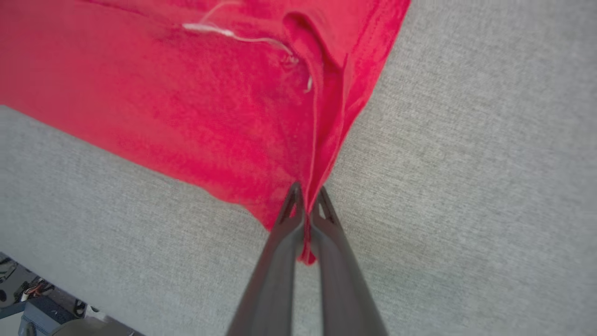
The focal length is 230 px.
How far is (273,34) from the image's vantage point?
0.354 ft

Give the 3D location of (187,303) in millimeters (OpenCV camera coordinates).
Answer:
(-67, 84, 140)

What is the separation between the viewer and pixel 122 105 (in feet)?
0.404

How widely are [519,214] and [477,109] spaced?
57mm

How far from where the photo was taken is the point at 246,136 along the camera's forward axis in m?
0.116

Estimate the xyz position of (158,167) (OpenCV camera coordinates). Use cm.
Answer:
(-7.6, 0.0, 12.6)

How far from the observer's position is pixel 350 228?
0.390 ft

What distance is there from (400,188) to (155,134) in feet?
0.430

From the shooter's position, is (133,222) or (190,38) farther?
(133,222)

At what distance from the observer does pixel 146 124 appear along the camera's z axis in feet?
0.401

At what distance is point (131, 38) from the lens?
0.385 feet

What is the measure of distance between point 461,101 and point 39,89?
233 millimetres

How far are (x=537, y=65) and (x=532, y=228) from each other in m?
0.080

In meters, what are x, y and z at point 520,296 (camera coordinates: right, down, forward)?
(0.116, 0.067, 0.113)

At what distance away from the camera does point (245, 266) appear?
0.424 ft

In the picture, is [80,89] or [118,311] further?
[118,311]

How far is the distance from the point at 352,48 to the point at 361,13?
0.017m

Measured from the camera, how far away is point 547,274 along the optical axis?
0.110 m

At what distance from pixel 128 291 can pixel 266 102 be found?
0.150 meters

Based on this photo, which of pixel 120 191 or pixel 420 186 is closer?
pixel 420 186

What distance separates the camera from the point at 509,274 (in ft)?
0.369
